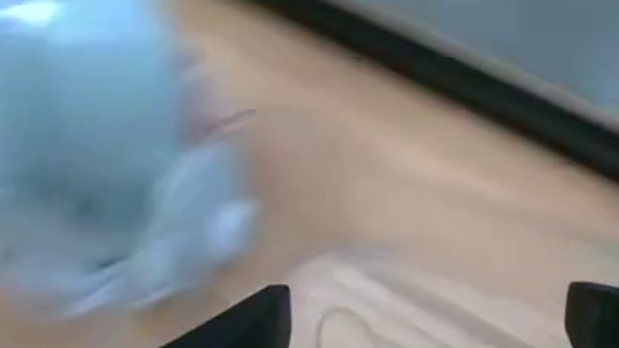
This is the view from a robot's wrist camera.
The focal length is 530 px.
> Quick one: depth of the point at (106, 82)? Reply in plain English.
Its depth is about 0.183 m.
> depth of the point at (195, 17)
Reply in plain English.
It's about 0.338 m away.
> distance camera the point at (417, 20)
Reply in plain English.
About 0.295 m.
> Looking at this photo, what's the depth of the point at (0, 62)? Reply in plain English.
0.161 m, roughly.
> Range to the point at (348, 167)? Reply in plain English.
That's 0.282 m.
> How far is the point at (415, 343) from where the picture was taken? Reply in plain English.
Approximately 0.239 m.
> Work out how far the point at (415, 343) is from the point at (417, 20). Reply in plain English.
Just about 0.172 m.
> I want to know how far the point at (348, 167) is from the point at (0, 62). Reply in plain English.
Around 0.162 m, point to point.
